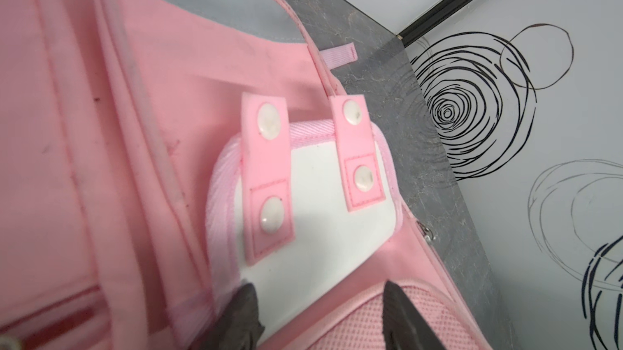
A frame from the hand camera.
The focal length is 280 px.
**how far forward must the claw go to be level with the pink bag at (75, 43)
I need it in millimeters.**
43 millimeters

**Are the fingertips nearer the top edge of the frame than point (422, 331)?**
Yes

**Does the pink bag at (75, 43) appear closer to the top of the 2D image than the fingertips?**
Yes

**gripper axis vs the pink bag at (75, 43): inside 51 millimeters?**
No

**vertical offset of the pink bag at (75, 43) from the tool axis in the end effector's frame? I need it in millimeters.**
Up 72 millimeters

